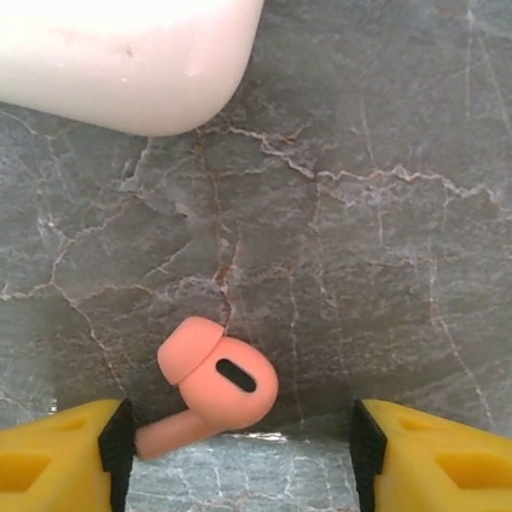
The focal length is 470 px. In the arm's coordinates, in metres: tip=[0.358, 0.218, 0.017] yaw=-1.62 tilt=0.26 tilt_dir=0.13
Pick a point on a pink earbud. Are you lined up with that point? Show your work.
Pink earbud: at (217, 383)
Spot straight below the gripper: (242, 419)
Offset right in the image: about -0.004 m
Offset up in the image: about 0.014 m
Image right, in the arm's axes = (cos(yaw), sin(yaw)) = (cos(-1.62), sin(-1.62)) = (-0.049, -0.999)
Image up, in the arm's axes = (-sin(yaw), cos(yaw)) = (0.999, -0.049)
Move = offset right * image right + offset up * image up = -0.004 * (-0.049, -0.999) + 0.014 * (0.999, -0.049) = (0.014, 0.003) m
Goal = tip + move = (0.358, 0.218) + (0.014, 0.003) = (0.372, 0.221) m
Length of the move = sqrt(0.014^2 + 0.003^2) = 0.014 m
Lined up (within 0.02 m)? 0.014 < 0.02, so yes
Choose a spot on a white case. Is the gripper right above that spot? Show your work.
White case: at (68, 19)
Spot straight below the gripper: (242, 419)
Offset right in the image: about -0.021 m
Offset up in the image: about 0.069 m
Image right, in the arm's axes = (cos(yaw), sin(yaw)) = (cos(-1.62), sin(-1.62)) = (-0.049, -0.999)
Image up, in the arm's axes = (-sin(yaw), cos(yaw)) = (0.999, -0.049)
Move = offset right * image right + offset up * image up = -0.021 * (-0.049, -0.999) + 0.069 * (0.999, -0.049) = (0.070, 0.018) m
Goal = tip + move = (0.358, 0.218) + (0.070, 0.018) = (0.428, 0.236) m
Length of the move = sqrt(0.070^2 + 0.018^2) = 0.072 m
Lined up (within 0.02 m)? 0.072 >= 0.02, so no
